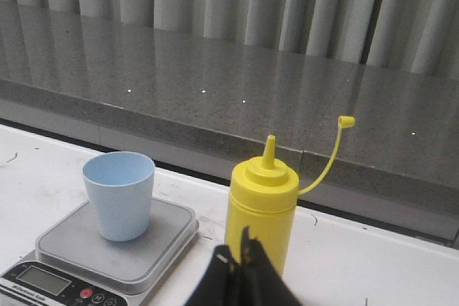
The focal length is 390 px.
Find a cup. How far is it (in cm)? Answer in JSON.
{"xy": [118, 177], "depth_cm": 45.1}
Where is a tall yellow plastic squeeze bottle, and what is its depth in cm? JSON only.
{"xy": [263, 191], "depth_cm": 34.3}
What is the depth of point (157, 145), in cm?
65.8
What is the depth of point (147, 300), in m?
0.423
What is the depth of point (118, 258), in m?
0.424
